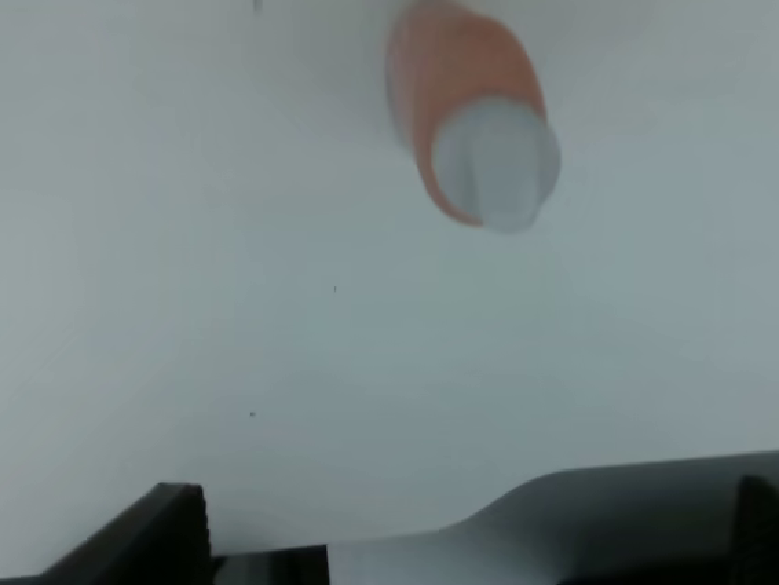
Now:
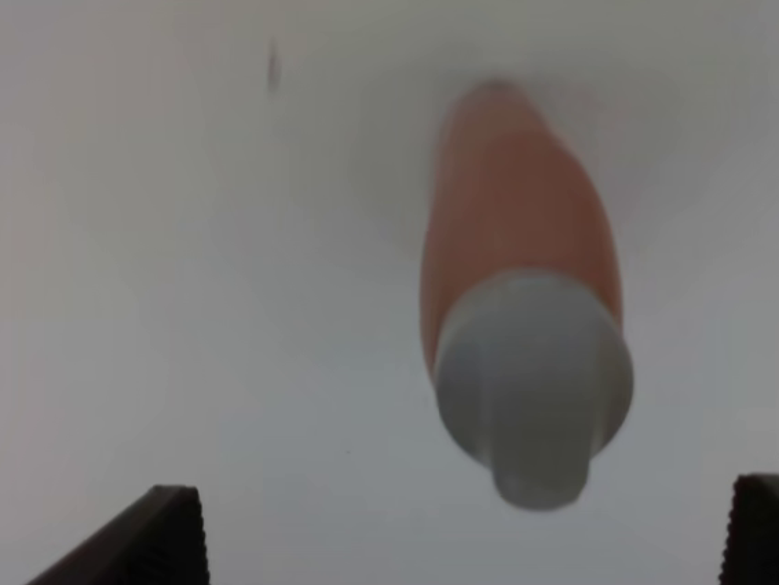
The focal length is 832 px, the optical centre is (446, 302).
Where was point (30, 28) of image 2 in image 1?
out of view
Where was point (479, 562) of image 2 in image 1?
[464, 375]
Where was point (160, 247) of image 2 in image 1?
[204, 133]
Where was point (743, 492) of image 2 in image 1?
on the gripper
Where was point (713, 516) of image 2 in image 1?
[638, 325]
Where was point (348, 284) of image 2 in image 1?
[353, 156]
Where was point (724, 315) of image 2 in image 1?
[639, 165]
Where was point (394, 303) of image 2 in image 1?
[389, 170]
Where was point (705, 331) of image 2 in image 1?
[626, 178]
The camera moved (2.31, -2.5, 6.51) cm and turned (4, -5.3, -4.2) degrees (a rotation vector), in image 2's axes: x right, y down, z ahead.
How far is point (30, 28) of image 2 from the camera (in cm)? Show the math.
Match in image 1: out of view, so can't triangulate
Depth ≈ 19.2 cm
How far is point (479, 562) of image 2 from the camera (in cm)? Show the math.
Match in image 1: (464, 375)
Lens distortion: small
With the camera's turn undone = (464, 375) rotated by (-4, 5.3, 4.2) degrees = (534, 439)
Shift in y = 439 - 562 = -123 px
Pixels from centre = 439 - 302 = 137 px
Depth = (focal length · move down - pixels from centre · move ahead) / shift = (832 · (-2.5) - 137 · 6.51) / (-123) = (-2080 - 891.87) / (-123) = -2971.87 / (-123) = 24.2 cm
